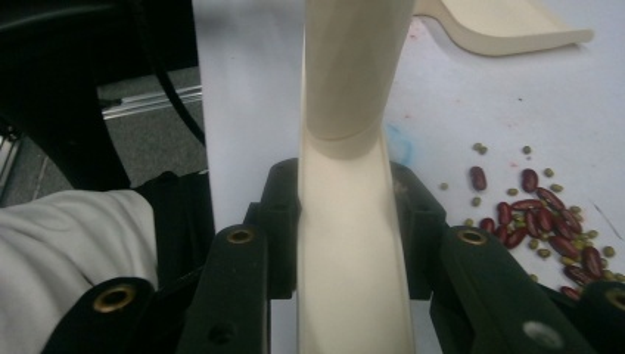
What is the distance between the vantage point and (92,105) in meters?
0.327

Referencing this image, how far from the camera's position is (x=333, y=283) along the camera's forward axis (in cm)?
7.6

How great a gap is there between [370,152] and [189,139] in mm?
1085

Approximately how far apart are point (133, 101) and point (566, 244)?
1.355m

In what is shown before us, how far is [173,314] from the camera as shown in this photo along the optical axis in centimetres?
6.4

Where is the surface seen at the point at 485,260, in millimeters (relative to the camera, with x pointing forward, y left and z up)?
(64, -35, -17)

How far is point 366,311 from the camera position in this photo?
7.2 centimetres

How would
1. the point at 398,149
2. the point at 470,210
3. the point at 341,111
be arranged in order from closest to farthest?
the point at 341,111, the point at 470,210, the point at 398,149

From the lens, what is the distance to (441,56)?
25.9 centimetres

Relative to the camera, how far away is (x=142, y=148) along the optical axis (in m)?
1.076

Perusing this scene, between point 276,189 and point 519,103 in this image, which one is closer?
point 276,189

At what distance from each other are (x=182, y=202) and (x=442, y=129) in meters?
0.204

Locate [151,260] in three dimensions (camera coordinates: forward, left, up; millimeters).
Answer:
(215, 109, -56)

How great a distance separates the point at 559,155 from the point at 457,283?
0.190m

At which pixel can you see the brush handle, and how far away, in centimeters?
[347,183], 9.2 centimeters

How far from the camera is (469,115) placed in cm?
22.1

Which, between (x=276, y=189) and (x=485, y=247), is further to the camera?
(x=276, y=189)

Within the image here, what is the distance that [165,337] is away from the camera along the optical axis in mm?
61
